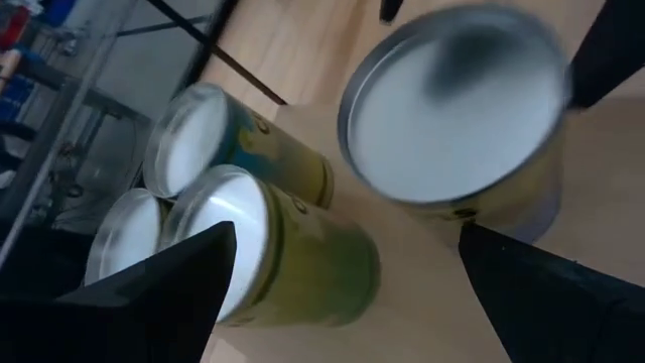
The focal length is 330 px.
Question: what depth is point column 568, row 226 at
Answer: It's 0.151 meters away.

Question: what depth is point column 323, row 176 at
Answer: It's 0.224 meters away.

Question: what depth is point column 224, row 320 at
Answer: It's 0.118 meters away.

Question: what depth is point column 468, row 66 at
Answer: It's 0.111 meters away.

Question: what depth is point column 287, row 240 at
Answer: It's 0.130 meters away.

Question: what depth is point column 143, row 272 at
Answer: It's 0.069 meters away.

